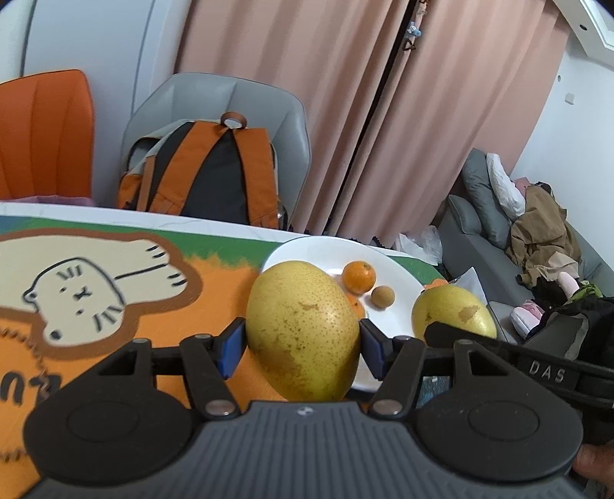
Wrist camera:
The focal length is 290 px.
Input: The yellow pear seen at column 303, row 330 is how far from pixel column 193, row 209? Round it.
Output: The distance is about 0.47 meters.
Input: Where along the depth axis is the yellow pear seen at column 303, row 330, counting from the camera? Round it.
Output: Roughly 0.12 meters from the viewpoint.
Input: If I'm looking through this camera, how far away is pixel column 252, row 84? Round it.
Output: Maybe 0.64 meters.
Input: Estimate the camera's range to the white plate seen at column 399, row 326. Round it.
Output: Its depth is about 0.31 meters.
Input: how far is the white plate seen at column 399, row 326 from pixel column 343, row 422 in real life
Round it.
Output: Around 0.27 meters, point to point.
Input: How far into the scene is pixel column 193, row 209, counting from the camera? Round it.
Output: It's 0.52 meters away.
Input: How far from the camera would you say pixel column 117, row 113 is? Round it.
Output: Maybe 0.67 meters.
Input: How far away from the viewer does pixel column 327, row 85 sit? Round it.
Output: About 1.20 meters.
